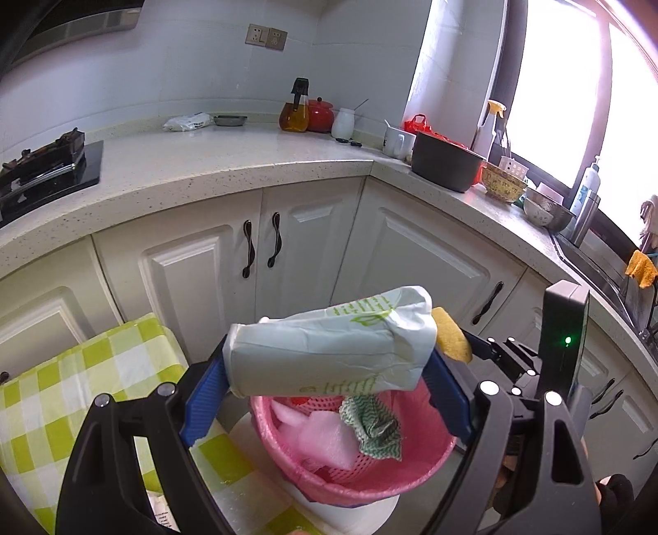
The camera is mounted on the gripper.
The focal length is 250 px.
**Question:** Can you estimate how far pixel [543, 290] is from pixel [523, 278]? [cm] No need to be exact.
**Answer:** 6 centimetres

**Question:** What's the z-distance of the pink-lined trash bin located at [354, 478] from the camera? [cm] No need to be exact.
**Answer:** 26 centimetres

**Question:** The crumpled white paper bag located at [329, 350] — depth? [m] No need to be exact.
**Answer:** 0.09 metres

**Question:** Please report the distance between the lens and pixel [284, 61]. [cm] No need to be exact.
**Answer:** 75 centimetres

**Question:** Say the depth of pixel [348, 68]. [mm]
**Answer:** 717 millimetres

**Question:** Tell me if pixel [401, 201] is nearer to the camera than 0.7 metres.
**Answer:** yes

